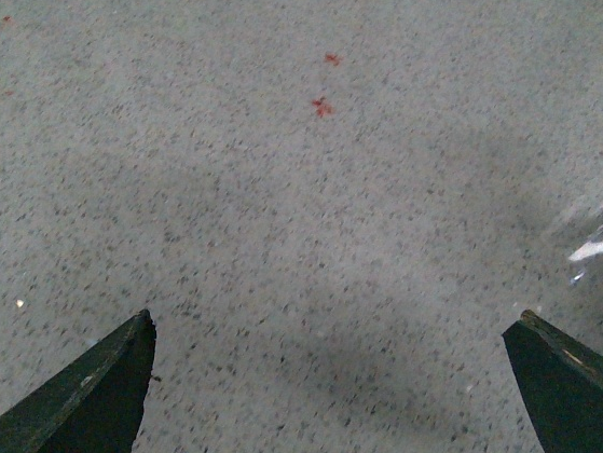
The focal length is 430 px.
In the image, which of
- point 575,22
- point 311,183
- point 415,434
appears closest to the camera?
point 415,434

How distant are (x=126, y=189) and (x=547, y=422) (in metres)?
0.219

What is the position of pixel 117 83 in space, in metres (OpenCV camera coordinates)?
(-0.124, -0.096, 0.287)

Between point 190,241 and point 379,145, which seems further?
point 379,145

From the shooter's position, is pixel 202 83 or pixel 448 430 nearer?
pixel 448 430

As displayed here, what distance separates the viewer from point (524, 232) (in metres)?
0.227

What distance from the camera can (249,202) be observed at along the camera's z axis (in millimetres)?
235

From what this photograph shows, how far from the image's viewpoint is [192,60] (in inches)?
11.87

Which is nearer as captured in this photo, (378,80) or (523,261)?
(523,261)

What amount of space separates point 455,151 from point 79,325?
0.733 ft

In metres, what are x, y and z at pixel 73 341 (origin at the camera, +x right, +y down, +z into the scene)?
(-0.103, 0.052, 0.190)

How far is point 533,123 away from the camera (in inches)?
10.70

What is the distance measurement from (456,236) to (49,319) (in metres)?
0.204

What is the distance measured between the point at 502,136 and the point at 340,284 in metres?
0.144

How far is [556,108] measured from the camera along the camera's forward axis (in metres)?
0.279

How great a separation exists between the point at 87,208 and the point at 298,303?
0.126 metres

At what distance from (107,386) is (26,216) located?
0.192m

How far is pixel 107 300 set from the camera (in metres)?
0.201

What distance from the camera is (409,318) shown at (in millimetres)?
200

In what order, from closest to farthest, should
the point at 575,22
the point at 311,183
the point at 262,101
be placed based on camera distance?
the point at 311,183
the point at 262,101
the point at 575,22

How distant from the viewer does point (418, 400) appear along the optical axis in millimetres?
180

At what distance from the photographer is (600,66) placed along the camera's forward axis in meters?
0.303

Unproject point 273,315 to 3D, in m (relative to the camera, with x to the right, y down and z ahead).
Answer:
(-0.013, 0.041, 0.199)
